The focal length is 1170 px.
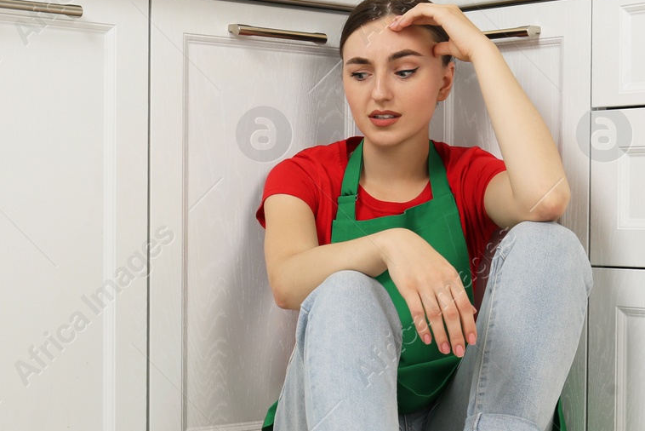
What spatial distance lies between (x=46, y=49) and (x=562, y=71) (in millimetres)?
711

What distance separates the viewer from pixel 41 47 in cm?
163

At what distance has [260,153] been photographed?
182 centimetres

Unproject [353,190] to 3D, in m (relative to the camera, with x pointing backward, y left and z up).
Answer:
(-1.65, -0.04, 0.03)

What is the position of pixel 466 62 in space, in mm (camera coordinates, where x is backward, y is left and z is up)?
(-1808, -222, 235)

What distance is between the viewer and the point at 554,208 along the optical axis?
4.85ft

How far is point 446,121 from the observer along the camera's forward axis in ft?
6.13

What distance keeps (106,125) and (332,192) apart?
1.07 feet

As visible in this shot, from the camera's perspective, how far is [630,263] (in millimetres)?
1568

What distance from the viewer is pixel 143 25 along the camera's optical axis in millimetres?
1705

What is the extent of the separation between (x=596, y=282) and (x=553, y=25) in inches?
14.8

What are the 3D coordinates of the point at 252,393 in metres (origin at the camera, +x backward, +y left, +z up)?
(-1.79, 0.11, -0.27)

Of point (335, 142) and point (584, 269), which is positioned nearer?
point (584, 269)

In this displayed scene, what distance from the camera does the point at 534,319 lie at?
139 centimetres

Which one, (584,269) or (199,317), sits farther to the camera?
(199,317)

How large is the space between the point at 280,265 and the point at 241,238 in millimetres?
262

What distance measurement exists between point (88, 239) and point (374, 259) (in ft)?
1.54

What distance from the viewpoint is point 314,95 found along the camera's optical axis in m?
1.88

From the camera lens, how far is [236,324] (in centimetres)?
178

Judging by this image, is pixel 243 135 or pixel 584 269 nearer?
pixel 584 269

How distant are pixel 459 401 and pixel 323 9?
2.34 feet
